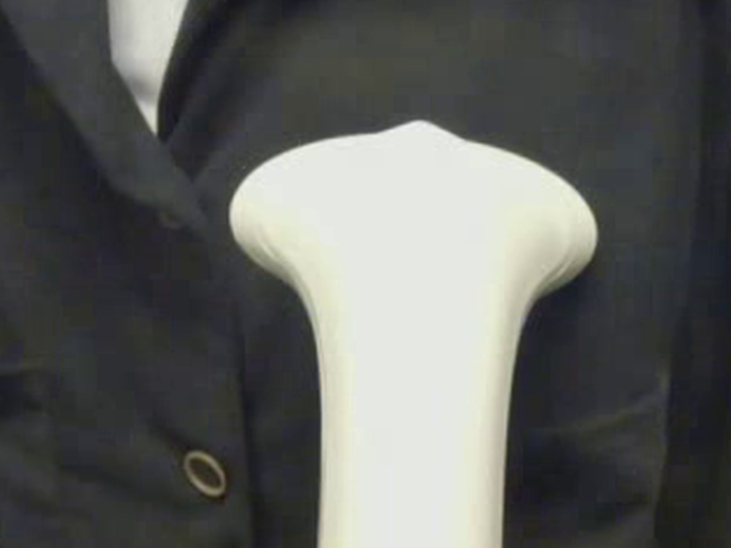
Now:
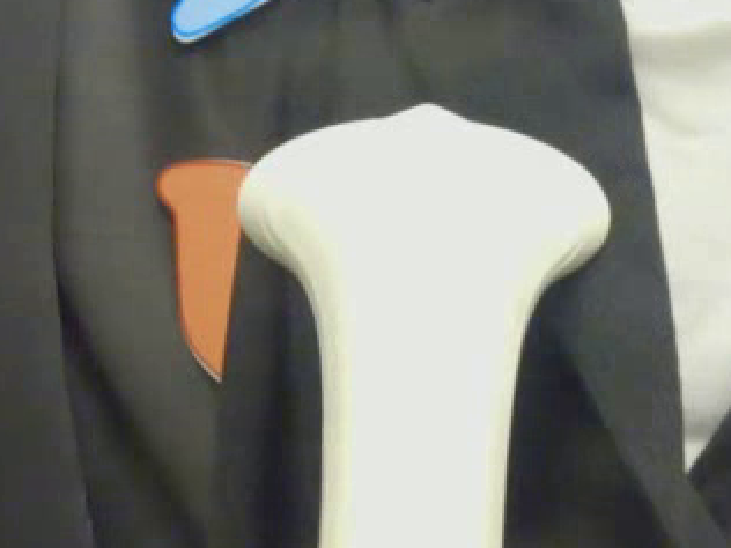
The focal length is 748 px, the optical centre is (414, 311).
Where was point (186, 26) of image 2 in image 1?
out of view
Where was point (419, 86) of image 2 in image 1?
out of view
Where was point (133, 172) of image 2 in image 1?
out of view
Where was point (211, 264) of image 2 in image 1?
out of view
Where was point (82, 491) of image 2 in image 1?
out of view
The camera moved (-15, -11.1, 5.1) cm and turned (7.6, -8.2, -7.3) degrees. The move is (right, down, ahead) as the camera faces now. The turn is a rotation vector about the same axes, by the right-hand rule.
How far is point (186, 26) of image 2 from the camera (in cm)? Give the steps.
Same point in image 1: out of view, so can't triangulate
Depth ≈ 75.7 cm
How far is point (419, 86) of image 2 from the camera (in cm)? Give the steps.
Same point in image 1: out of view, so can't triangulate
Depth ≈ 25.6 cm
